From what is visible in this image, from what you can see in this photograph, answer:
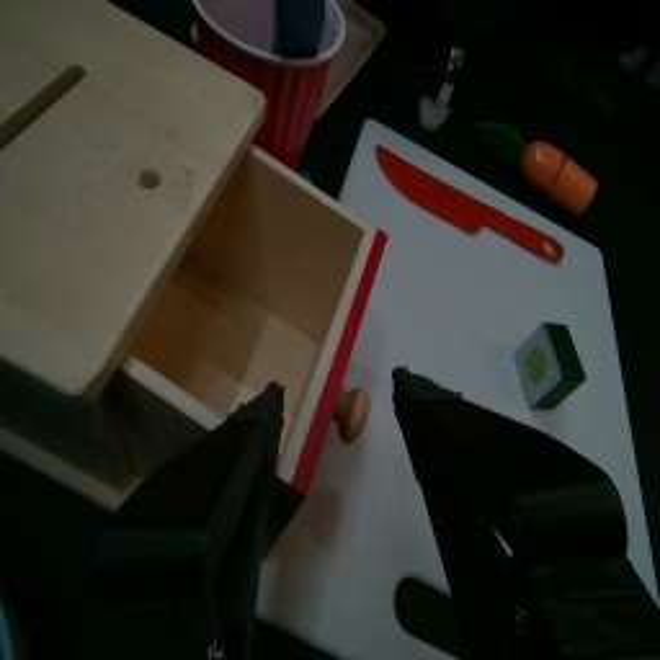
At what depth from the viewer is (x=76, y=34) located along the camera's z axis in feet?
0.552

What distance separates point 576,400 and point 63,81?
1.127ft

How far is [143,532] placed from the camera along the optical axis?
71 mm

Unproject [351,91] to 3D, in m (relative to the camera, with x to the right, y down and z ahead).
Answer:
(0.022, -0.184, 0.394)

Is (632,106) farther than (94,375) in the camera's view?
Yes

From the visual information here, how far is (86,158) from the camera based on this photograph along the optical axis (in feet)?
0.473

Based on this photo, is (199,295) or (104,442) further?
(199,295)

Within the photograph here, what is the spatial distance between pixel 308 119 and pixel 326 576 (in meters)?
0.203

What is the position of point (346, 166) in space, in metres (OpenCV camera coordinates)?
(0.014, -0.111, 0.344)

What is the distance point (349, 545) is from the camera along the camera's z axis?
211 mm

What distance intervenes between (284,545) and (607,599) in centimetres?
16.0

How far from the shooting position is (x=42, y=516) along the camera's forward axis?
0.180 meters

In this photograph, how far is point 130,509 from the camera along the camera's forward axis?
7.6 cm

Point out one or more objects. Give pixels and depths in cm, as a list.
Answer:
- pale wooden box (114, 233): 13.5 cm

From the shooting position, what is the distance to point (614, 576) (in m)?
0.069

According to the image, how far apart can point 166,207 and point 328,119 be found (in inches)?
10.00

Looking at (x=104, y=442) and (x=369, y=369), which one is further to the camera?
(x=369, y=369)

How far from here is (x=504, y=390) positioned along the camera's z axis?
283 mm
